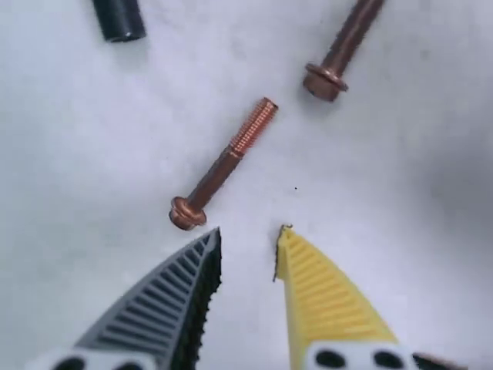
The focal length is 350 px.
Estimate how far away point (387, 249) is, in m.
0.179
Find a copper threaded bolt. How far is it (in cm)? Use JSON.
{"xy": [187, 213], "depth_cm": 15.7}
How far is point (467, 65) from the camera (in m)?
0.145
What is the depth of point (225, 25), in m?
0.141
